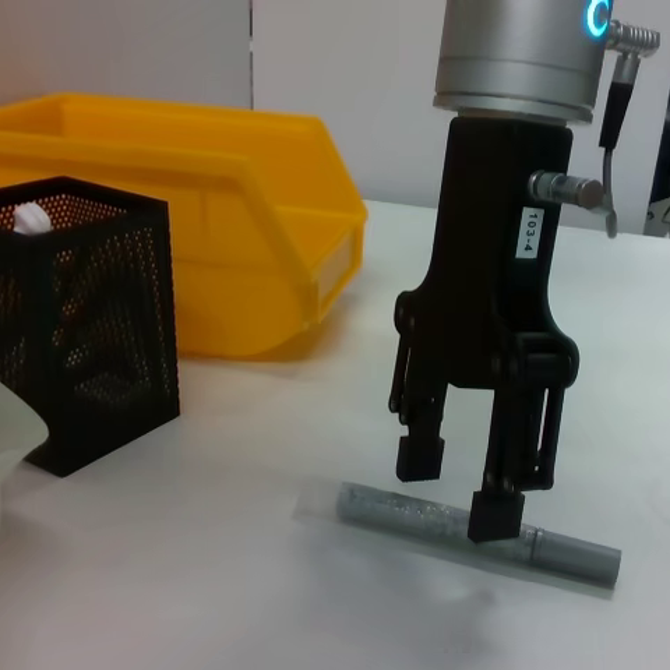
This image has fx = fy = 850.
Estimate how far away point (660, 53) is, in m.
0.762
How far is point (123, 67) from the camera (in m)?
0.649
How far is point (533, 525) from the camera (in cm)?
36.0
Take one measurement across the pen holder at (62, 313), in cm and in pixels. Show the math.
Real size: about 14.1 cm
Edges: (55, 179), (70, 472)
Apparent size = sqrt((70 - 55)^2 + (472 - 179)^2) = 293 px
